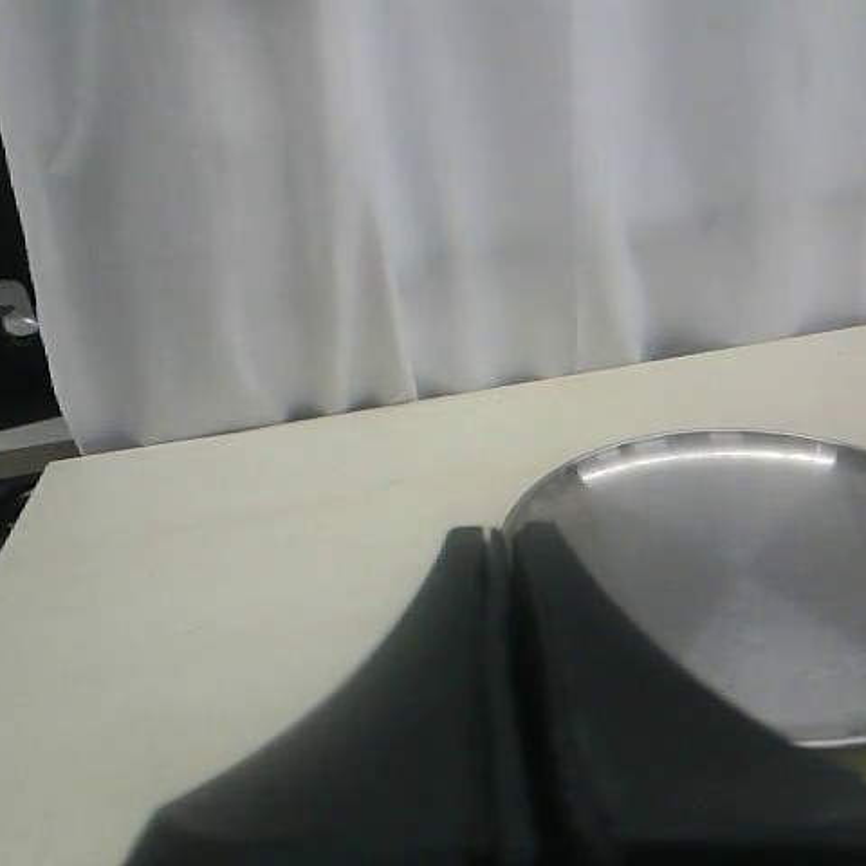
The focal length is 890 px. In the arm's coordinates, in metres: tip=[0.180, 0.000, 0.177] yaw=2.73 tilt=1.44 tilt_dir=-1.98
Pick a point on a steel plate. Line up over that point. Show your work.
Steel plate: at (794, 578)
Where the gripper would land: below the image
Offset right in the image ≈ 0.131 m
Offset up in the image ≈ 0.254 m
Image right, in the arm's axes = (cos(yaw), sin(yaw)) = (cos(2.73), sin(2.73)) = (-0.916, 0.400)
Image up, in the arm's axes = (-sin(yaw), cos(yaw)) = (-0.400, -0.916)
Move = offset right × image right + offset up × image up = 0.131 × (-0.916, 0.400) + 0.254 × (-0.400, -0.916) = (-0.222, -0.180) m
Target = tip + move = (0.180, 0.000) + (-0.222, -0.180) = (-0.042, -0.180) m
Distance to move = √((-0.222)² + (-0.180)²) = 0.286 m
Lined up already (within 0.02 m)? 0.286 ≥ 0.02, so no
